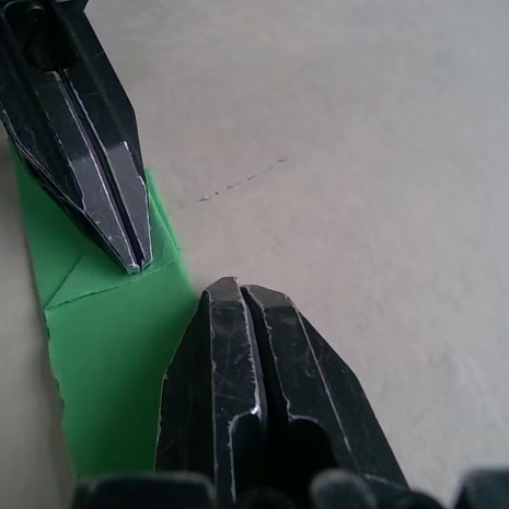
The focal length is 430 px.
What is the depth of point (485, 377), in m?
0.099
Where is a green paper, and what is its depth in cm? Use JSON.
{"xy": [116, 325], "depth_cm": 10.3}
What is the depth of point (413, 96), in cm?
15.9
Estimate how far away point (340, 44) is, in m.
0.177
